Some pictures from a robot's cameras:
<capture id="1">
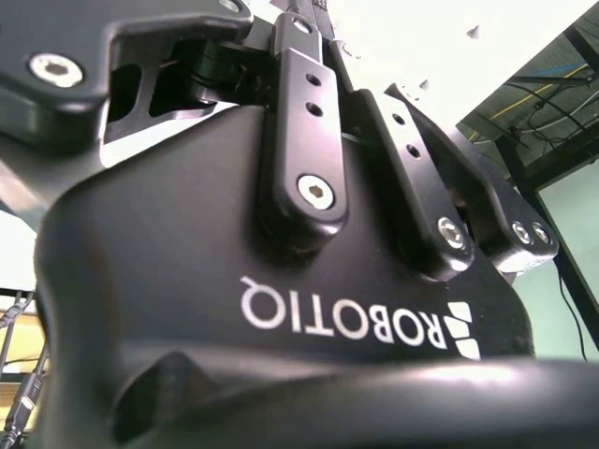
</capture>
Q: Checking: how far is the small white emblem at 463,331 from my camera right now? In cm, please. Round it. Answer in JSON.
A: {"result_cm": 8}
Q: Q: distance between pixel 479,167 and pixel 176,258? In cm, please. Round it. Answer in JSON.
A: {"result_cm": 10}
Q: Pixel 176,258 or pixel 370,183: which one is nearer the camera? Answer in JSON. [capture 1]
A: {"result": "pixel 176,258"}
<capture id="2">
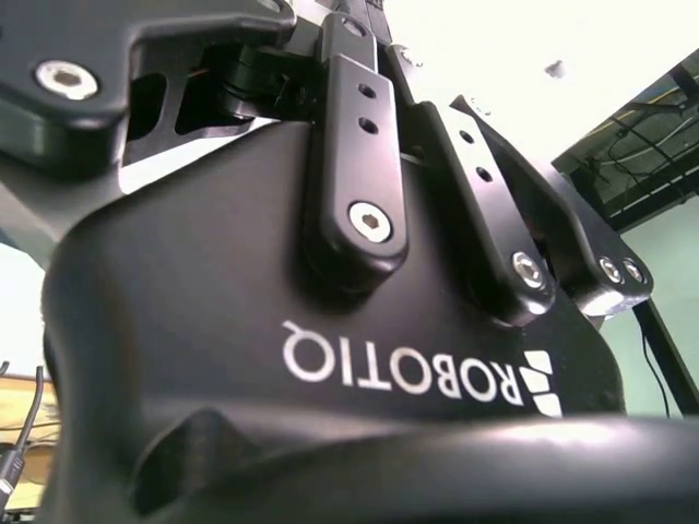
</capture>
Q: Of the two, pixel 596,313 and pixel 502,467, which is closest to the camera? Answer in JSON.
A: {"result": "pixel 502,467"}
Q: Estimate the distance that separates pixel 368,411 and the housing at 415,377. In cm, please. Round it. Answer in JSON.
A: {"result_cm": 1}
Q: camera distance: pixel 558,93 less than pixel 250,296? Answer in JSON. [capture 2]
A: {"result": false}
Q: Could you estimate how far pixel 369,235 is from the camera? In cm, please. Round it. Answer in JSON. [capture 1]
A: {"result_cm": 9}
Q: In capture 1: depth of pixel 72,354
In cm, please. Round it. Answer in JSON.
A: {"result_cm": 5}
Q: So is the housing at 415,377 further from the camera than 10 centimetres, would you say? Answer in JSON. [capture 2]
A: {"result": false}
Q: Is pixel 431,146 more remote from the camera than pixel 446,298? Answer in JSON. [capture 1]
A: {"result": true}
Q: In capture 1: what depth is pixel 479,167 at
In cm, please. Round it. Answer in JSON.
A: {"result_cm": 12}
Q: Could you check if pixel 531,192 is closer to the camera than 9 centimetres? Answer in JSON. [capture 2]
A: {"result": false}
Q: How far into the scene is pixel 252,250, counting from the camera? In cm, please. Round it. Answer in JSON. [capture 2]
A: {"result_cm": 7}
